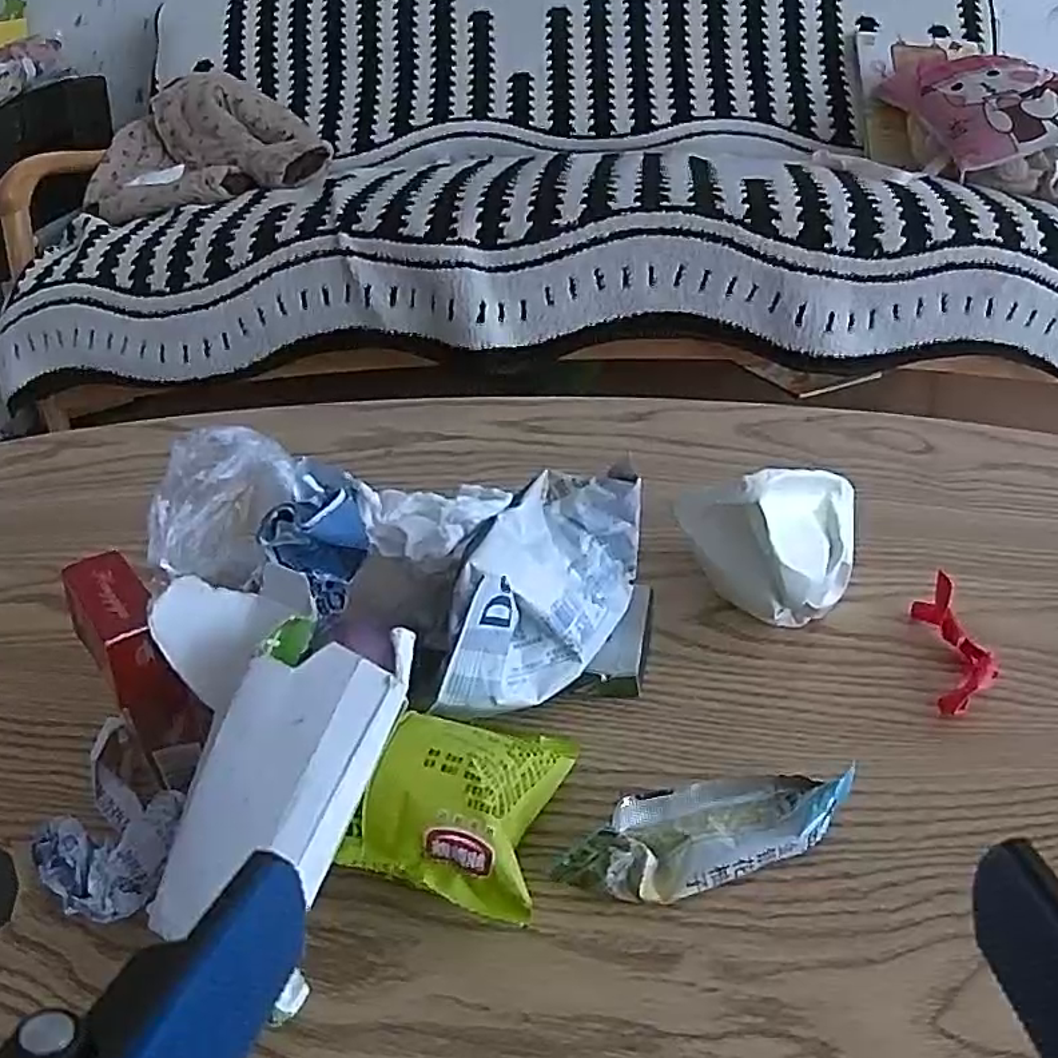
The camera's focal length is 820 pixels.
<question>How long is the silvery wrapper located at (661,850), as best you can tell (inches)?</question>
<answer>3.6in.</answer>
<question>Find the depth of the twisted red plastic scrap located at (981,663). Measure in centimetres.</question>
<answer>31.3cm.</answer>
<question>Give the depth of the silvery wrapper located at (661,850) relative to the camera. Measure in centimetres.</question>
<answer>25.2cm.</answer>
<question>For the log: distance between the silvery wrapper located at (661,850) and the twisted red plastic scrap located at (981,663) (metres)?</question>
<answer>0.156m.</answer>
